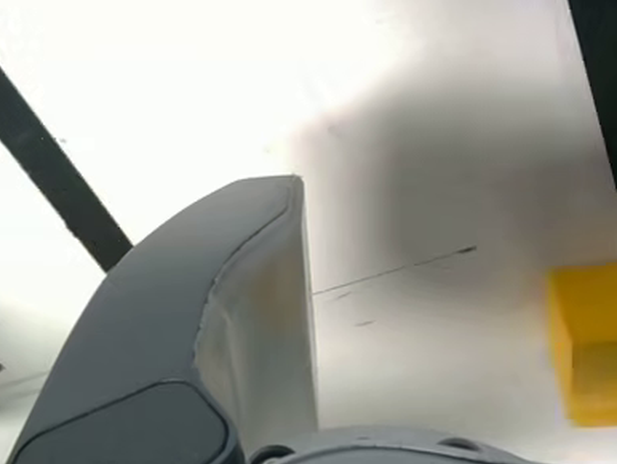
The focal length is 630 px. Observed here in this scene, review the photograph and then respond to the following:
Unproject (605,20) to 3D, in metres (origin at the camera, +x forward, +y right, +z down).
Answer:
(0.179, 0.084, -0.060)

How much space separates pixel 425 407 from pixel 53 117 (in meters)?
0.19

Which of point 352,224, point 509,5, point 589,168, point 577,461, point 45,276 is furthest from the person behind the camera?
point 577,461

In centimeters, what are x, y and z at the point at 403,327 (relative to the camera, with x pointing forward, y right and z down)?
(25.0, 3.8, 3.8)

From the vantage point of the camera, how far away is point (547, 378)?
0.842 feet

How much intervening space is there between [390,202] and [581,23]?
8.0cm

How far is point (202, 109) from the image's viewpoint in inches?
8.19

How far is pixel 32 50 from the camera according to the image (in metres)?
0.20

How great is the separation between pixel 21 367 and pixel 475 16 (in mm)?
250

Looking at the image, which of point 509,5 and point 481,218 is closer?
point 509,5

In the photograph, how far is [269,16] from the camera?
18.9 centimetres

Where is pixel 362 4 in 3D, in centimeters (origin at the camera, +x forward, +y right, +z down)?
(18.4, 1.6, -6.7)

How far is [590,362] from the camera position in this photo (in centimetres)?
19.8

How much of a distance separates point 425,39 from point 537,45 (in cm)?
3.3

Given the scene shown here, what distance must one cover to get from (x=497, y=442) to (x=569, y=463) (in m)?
0.04

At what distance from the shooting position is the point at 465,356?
10.03 inches

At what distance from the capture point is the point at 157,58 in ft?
0.66

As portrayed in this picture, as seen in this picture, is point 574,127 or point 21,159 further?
point 21,159

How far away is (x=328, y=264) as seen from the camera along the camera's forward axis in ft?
0.78

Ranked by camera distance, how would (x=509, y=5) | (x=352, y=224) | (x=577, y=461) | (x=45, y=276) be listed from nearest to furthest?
(x=509, y=5) < (x=352, y=224) < (x=45, y=276) < (x=577, y=461)

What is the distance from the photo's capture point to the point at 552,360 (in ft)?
0.80

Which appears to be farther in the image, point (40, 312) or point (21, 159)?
point (40, 312)

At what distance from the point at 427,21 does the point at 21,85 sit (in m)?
0.14
